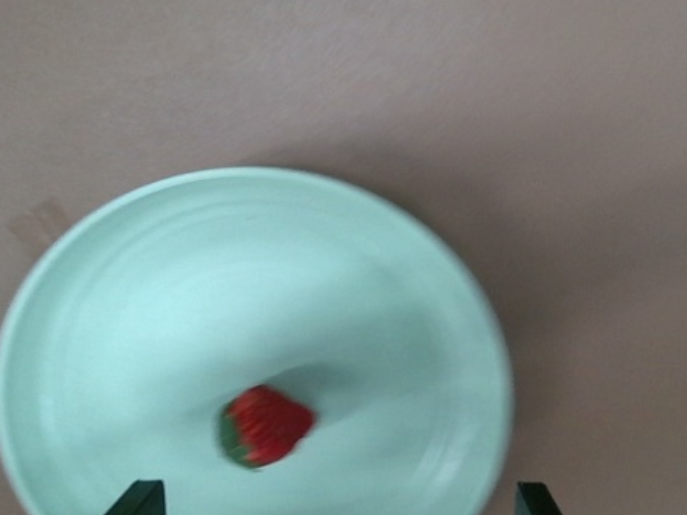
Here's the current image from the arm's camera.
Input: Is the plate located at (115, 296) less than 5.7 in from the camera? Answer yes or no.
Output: No.
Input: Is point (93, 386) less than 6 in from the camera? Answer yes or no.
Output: No.
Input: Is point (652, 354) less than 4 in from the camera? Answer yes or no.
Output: No.
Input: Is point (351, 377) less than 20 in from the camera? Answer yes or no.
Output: Yes.
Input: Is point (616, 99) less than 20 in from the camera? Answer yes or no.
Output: Yes.
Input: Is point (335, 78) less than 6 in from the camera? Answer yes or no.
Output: No.
